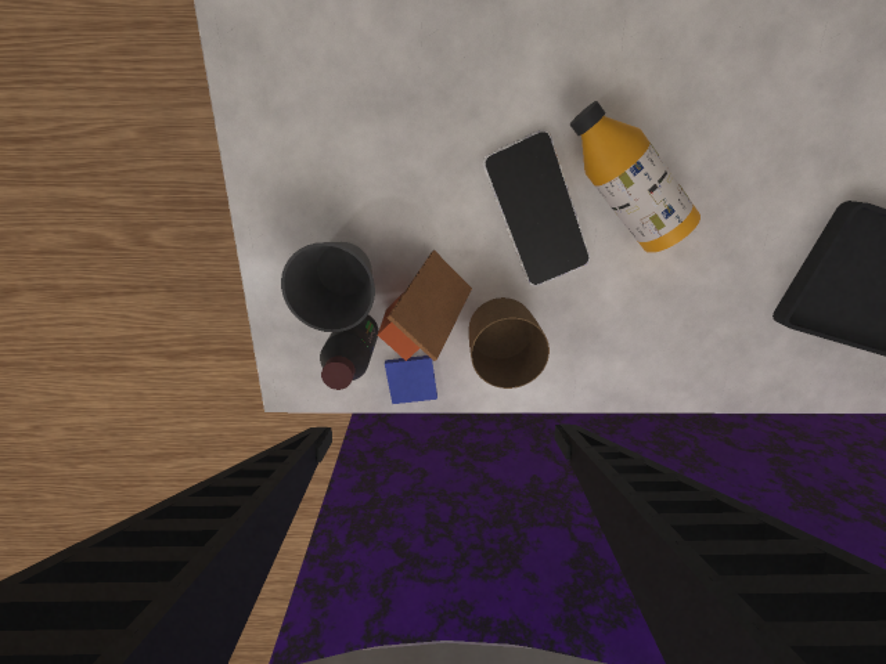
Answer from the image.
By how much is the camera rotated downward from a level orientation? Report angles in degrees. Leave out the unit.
68
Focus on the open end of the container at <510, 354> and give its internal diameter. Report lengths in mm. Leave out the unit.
80
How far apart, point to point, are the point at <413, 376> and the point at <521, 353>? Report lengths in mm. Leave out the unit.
135
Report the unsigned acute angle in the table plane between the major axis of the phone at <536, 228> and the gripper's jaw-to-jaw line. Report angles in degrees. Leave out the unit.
66
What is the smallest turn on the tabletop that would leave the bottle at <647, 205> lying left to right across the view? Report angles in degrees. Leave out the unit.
47
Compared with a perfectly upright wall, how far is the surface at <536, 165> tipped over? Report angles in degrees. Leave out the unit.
90
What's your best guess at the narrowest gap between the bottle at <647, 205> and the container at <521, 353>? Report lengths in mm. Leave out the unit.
132
